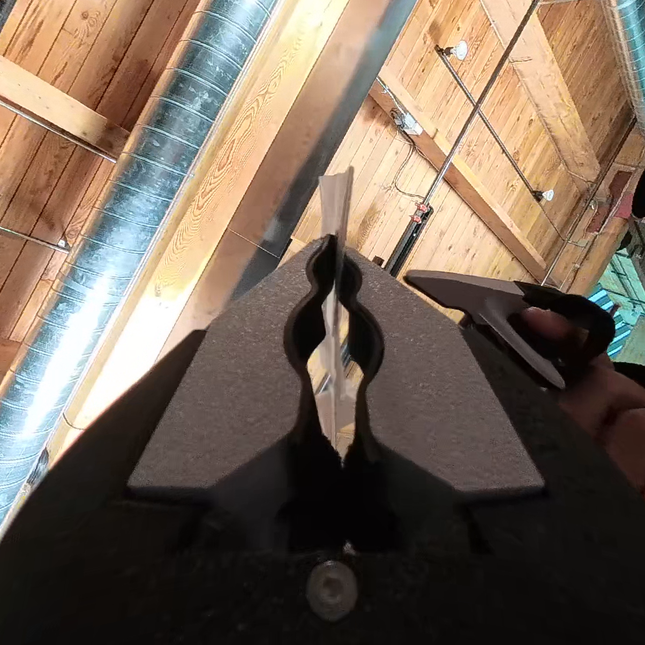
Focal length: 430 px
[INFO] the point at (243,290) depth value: 84.6 in
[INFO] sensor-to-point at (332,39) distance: 80.7 in
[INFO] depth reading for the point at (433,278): 7.2 in
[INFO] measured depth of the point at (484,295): 7.6 in
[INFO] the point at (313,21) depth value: 78.4 in
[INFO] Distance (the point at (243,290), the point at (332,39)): 52.2 in
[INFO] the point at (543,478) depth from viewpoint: 2.6 in
